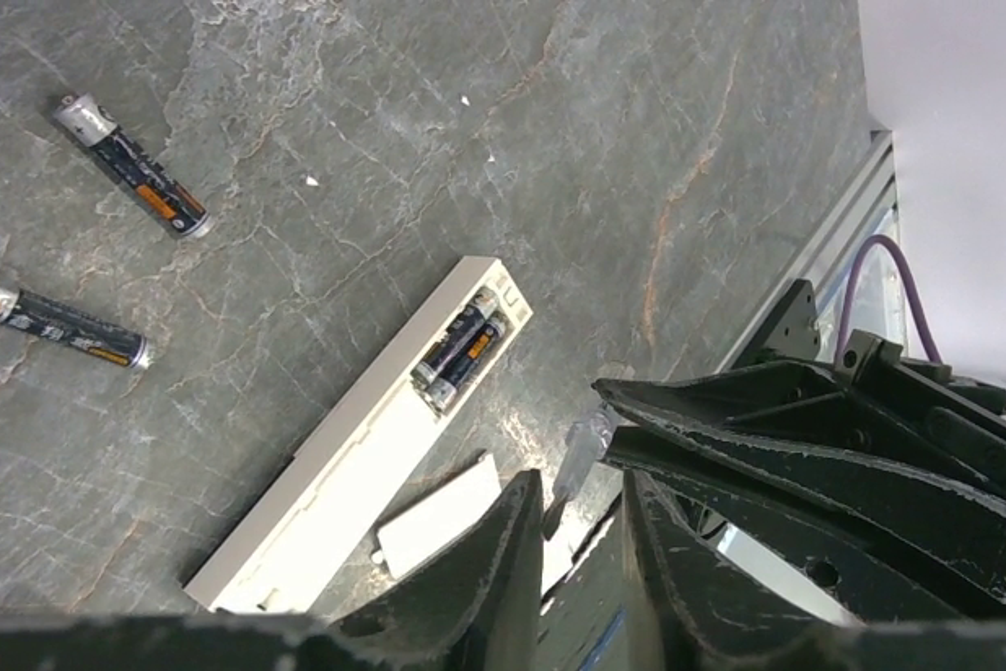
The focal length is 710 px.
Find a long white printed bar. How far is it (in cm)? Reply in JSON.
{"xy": [269, 570], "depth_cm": 21.1}
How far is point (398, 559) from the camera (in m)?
0.274
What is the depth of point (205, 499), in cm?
21.6
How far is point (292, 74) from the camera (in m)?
0.214
